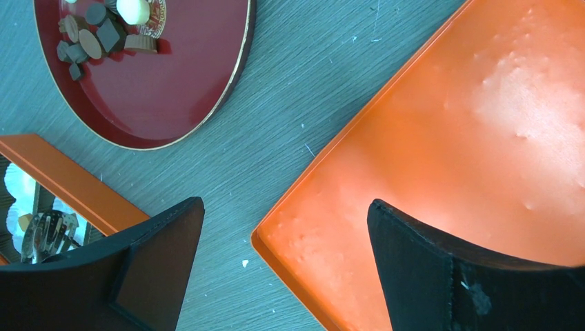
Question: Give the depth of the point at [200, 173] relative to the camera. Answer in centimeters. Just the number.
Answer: 34.1

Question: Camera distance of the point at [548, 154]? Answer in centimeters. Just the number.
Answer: 21.4

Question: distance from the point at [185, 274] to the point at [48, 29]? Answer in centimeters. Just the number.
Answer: 41.0

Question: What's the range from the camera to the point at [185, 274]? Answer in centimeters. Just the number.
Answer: 12.6

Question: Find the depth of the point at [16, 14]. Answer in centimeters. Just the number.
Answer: 41.4

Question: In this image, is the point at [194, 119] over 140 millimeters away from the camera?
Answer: Yes.

